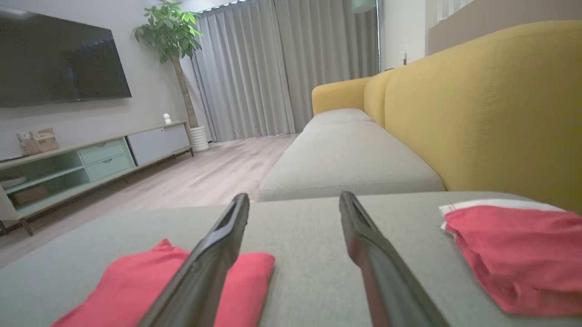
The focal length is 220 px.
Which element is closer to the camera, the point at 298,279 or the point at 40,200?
the point at 298,279

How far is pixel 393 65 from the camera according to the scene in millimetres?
2430

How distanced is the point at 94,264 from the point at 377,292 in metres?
0.475

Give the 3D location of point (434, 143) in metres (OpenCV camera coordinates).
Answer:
(0.450, -0.119, 0.697)

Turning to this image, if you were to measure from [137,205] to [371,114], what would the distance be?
2.025 m

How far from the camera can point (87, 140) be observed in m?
2.104

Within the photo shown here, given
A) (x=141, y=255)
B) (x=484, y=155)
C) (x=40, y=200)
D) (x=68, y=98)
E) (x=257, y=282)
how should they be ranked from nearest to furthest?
(x=257, y=282) → (x=141, y=255) → (x=484, y=155) → (x=40, y=200) → (x=68, y=98)

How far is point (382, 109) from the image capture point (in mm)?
1558

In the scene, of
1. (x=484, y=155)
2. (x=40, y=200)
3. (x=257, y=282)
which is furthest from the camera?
(x=40, y=200)

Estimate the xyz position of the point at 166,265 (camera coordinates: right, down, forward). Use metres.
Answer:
(-0.155, 0.104, 0.276)

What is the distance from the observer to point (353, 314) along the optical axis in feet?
0.716

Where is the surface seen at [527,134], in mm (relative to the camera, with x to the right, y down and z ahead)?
(510, -101, 460)

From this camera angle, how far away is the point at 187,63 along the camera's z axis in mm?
3611

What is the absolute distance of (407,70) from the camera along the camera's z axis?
1.043 m

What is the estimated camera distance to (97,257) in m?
0.380

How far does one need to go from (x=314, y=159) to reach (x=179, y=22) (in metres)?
3.275

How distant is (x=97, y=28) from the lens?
2.158 m

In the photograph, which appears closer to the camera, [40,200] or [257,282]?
[257,282]

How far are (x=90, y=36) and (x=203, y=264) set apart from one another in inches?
124.46

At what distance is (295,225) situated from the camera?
377mm

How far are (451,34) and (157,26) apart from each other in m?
3.228

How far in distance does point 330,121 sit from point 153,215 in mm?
1504

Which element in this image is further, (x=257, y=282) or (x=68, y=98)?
(x=68, y=98)
